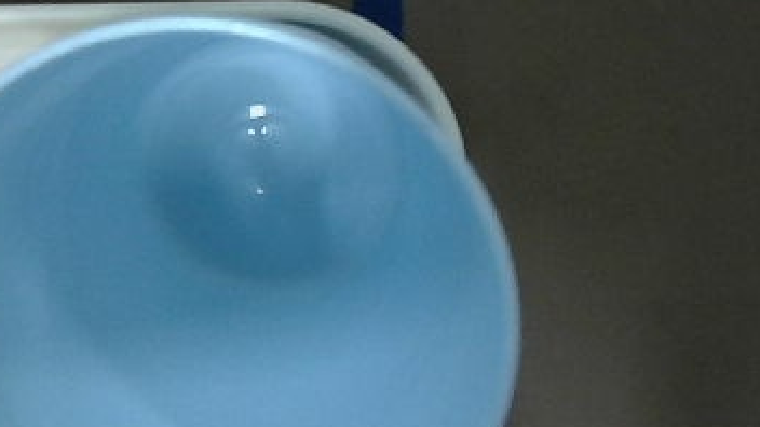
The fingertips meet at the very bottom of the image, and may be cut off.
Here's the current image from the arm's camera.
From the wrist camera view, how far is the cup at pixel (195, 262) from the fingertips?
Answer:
I estimate 6.6cm.
